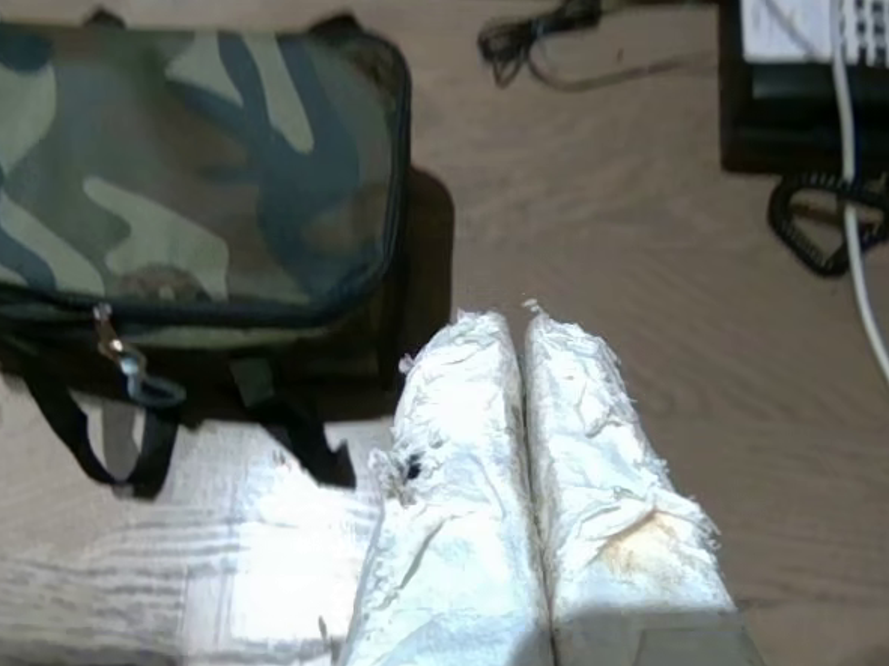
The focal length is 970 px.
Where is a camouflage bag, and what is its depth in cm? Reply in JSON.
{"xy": [137, 212], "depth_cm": 57.1}
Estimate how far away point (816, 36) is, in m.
0.740
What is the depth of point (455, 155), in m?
0.781
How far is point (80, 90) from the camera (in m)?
0.588
